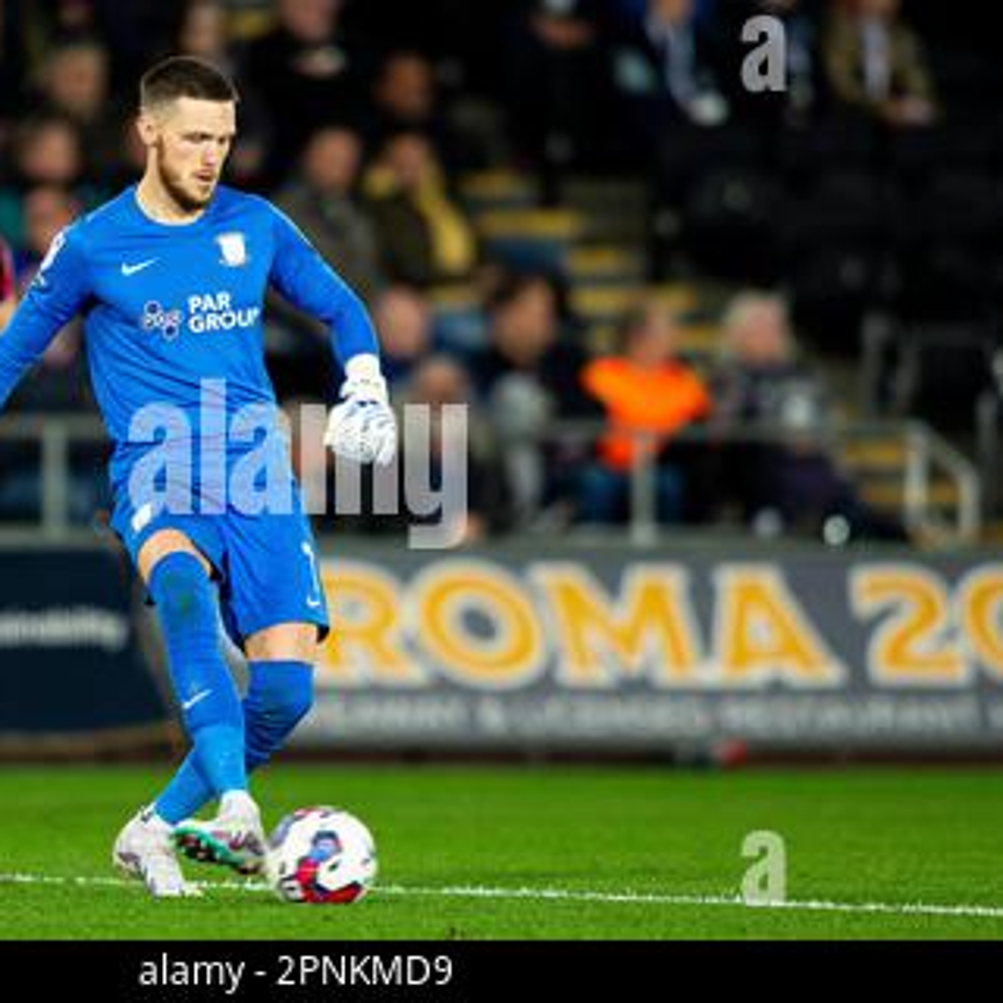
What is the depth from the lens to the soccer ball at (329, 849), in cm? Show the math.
Edges: (266, 857), (378, 857)
True size across the line of sight ≈ 30.2 cm
Size in pixels = 378 - 266 = 112 px
Focal length ≈ 3240 px
Depth = focal length · true size / size in pixels = 3240 · 30.2 / 112 = 873.6 cm
